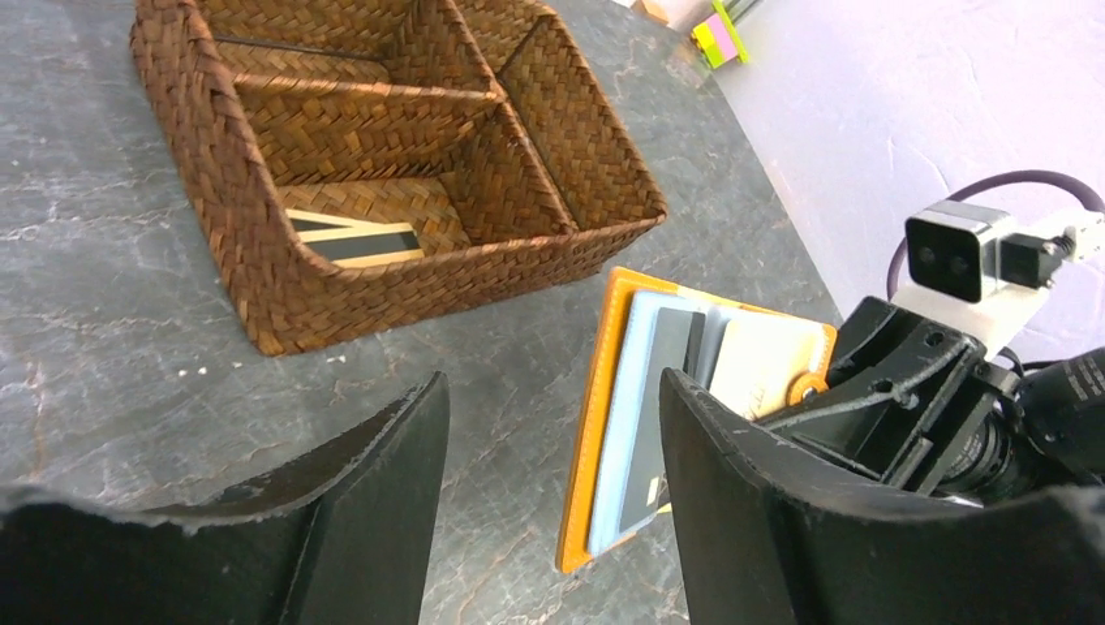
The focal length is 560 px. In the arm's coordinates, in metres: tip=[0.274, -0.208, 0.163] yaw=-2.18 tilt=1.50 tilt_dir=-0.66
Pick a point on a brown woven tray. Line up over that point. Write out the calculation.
Brown woven tray: at (335, 110)
Spot straight below the gripper: (352, 514)
Error right in the image ≈ -0.066 m
Error up in the image ≈ 0.160 m
Image right, in the arm's axes = (cos(yaw), sin(yaw)) = (cos(-2.18), sin(-2.18)) = (-0.572, -0.820)
Image up, in the arm's axes = (-sin(yaw), cos(yaw)) = (0.820, -0.572)
Move = error right × image right + error up × image up = -0.066 × (-0.572, -0.820) + 0.160 × (0.820, -0.572) = (0.169, -0.037) m
Target = tip + move = (0.274, -0.208) + (0.169, -0.037) = (0.443, -0.245) m
Distance to move = √(0.169² + (-0.037)²) = 0.173 m
Lined up before moving (within 0.02 m)? 0.173 ≥ 0.02, so no
